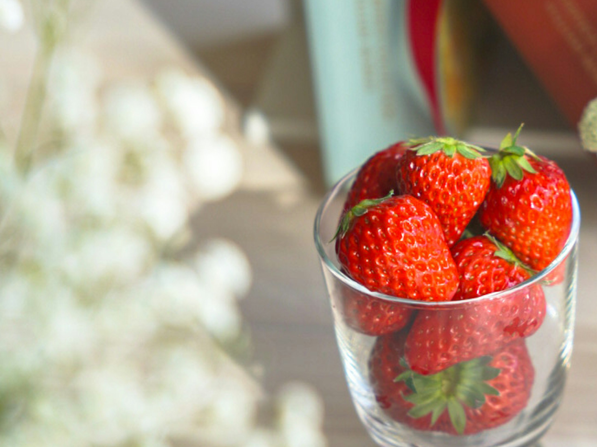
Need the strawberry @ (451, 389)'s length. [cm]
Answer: roughly 4.5 cm
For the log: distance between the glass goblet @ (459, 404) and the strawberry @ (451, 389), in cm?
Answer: roughly 0.6 cm
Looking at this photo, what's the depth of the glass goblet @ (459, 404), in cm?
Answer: roughly 53.0 cm
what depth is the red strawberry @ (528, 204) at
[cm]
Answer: roughly 52.4 cm
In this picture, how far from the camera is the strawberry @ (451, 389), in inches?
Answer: roughly 20.7 in
